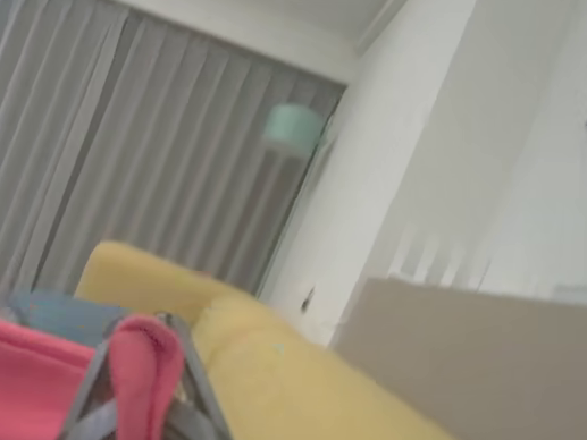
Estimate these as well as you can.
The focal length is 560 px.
Depth check: which is nearer the camera, the point at (x=462, y=60) or the point at (x=234, y=49)?
the point at (x=462, y=60)
How far does the point at (x=159, y=5) lie from the point of view of this shot?
roughly 3.65 m
Camera-wise, the point at (x=243, y=192) or the point at (x=552, y=76), which is closer?
the point at (x=552, y=76)
If I'm looking through this camera, how far away is the point at (x=160, y=95)?
roughly 3.66 m
In this image, is the point at (x=459, y=95) over 4 m away from the camera? Answer yes or no.
no
